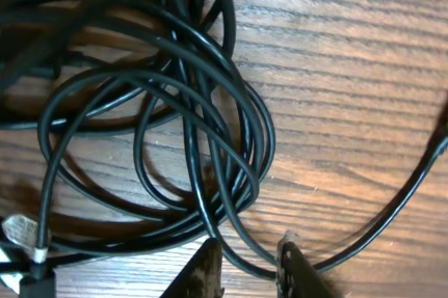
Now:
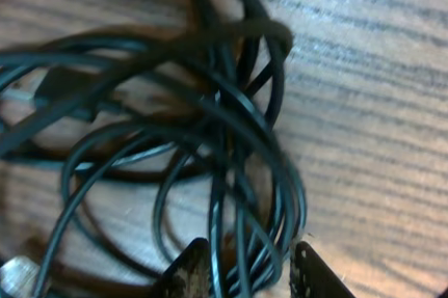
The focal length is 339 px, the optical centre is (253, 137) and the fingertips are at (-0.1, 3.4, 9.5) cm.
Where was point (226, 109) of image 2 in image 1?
[184, 47]
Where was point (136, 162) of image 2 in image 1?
[108, 110]
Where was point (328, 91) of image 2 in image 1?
[280, 18]
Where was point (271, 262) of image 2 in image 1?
[249, 182]
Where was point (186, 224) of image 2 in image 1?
[166, 161]
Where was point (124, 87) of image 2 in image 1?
[81, 38]
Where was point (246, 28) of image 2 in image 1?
out of view
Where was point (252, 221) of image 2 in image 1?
[226, 149]
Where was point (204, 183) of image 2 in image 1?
[176, 121]
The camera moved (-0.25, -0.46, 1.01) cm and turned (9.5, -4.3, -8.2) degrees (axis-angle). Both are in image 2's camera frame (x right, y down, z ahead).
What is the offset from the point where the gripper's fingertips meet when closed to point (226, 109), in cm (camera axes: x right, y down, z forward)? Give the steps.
In image 1: (184, 47)
Lens distortion: small
Without the rotation = (184, 47) rotated by (-9.5, 4.3, 8.2) degrees = (221, 99)
Shift in y = 99 - 109 = -10 px
Pixels from centre = 99 - 137 = -38 px
Depth = (focal length · move down - pixels from centre · move ahead) / shift = (339 · (-0.46) - (-38) · 1.01) / (-10) = (-155.94 - (-38.38)) / (-10) = -117.56 / (-10) = 11.8 cm
Right of the camera = (x - centre x) · depth / focal length = (226 - 253) · 11.8 / 339 = -0.9 cm
Down from the camera = (y - centre y) · depth / focal length = (109 - 137) · 11.8 / 339 = -1.0 cm
Offset = (right, down, depth) - fingertips = (-0.9, -1.0, 11.8) - (-0.1, 3.4, 9.5) = (-0.8, -4.4, 2.3) cm
If I closed now, would that point be between the fingertips? no
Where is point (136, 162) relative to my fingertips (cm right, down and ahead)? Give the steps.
In image 1: (108, 110)
Lens distortion: small
Without the rotation = (108, 110) rotated by (-9.5, 4.3, 8.2) degrees = (139, 148)
Shift in y = 148 - 162 = -14 px
Pixels from centre = 148 - 137 = 11 px
Depth = (focal length · move down - pixels from centre · move ahead) / shift = (339 · (-0.46) - 11 · 1.01) / (-14) = (-155.94 - 11.11) / (-14) = -167.05 / (-14) = 11.9 cm
Right of the camera = (x - centre x) · depth / focal length = (136 - 253) · 11.9 / 339 = -4.1 cm
Down from the camera = (y - centre y) · depth / focal length = (162 - 137) · 11.9 / 339 = 0.9 cm
Offset = (right, down, depth) - fingertips = (-4.1, 0.9, 11.9) - (-0.1, 3.4, 9.5) = (-4.0, -2.5, 2.4) cm
If I closed now, would that point be between the fingertips? no
